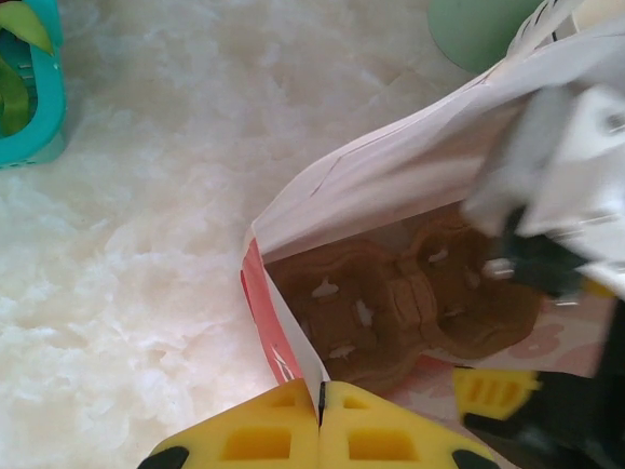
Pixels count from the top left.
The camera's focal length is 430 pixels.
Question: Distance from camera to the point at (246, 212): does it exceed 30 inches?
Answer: no

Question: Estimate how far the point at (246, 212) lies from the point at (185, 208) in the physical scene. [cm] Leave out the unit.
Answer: 4.8

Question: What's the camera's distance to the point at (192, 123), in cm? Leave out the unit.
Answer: 34.8

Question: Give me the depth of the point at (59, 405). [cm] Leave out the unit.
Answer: 30.2

